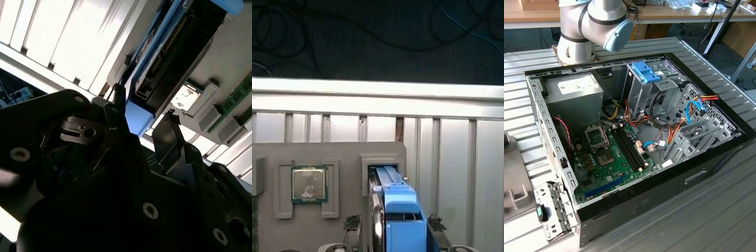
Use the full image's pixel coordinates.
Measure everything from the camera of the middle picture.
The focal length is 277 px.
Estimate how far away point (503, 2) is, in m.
1.142
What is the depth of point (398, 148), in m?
0.291
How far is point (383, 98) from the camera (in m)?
0.301
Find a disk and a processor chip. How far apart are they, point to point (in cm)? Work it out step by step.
Disk: pixel (398, 233), depth ~ 13.7 cm
Processor chip: pixel (309, 183), depth ~ 27.5 cm
Difference in the image plane ~ 7.3 cm
Depth difference = 27.5 - 13.7 = 13.8 cm
Straight-line distance = sqrt(difference in the image plane**2 + depth difference**2) = sqrt(7.3**2 + 13.8**2) = 15.6 cm
